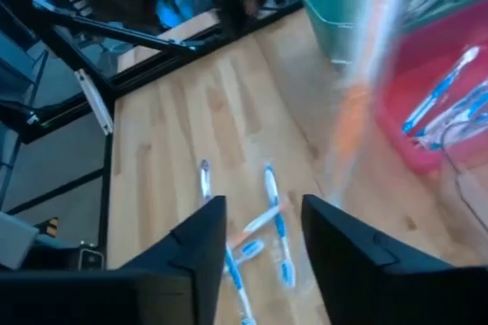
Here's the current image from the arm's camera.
Query: would 31cm of forward travel leave the gripper short of the blue toothbrush at [286, 266]
True or false?
Result: False.
Query: Homework: in the wrist camera image, how far above or below the gripper axis is the blue toothbrush at [286, 266]? Use centimeters. Round it. Digits only. Use signs: + is down.
Result: 20
Query: How big is the sideways gap from the hand to the blue toothbrush at [286, 266], and which way? Use centimeters. Round it. Digits only. Positive means left.
Result: -4
